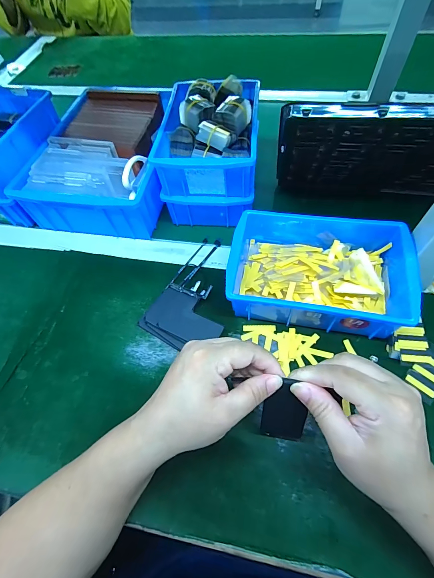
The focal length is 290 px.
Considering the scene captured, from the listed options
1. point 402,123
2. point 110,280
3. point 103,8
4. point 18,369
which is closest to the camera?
point 402,123

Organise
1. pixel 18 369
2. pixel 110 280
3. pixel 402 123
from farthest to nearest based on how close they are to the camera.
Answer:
pixel 110 280 > pixel 18 369 > pixel 402 123

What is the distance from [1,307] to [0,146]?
226 mm

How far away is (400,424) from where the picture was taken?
0.182m

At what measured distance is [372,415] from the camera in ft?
0.623

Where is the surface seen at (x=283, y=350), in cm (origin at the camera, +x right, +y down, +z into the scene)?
(7.9, 7.3, 34.5)

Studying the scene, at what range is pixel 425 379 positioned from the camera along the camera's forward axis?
0.321m

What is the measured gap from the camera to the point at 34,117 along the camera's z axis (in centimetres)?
45.6

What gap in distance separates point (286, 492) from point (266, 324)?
173 mm

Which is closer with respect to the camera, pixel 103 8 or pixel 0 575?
pixel 0 575

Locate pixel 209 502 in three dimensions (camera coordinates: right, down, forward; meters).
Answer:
(-0.007, 0.202, 0.277)

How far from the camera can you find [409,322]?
0.955 ft

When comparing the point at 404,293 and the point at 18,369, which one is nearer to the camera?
the point at 404,293

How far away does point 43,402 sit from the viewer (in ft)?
1.108

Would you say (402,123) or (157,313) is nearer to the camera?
(402,123)

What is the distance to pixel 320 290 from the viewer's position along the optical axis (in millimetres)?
362

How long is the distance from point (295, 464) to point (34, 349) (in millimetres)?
334

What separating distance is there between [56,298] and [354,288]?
394 mm

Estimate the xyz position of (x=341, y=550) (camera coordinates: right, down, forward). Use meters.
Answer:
(0.108, 0.226, 0.253)

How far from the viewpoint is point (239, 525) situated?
0.876 feet

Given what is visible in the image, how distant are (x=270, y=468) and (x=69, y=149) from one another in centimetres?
51.8

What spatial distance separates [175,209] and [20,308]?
25.8cm

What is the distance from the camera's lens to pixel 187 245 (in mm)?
447
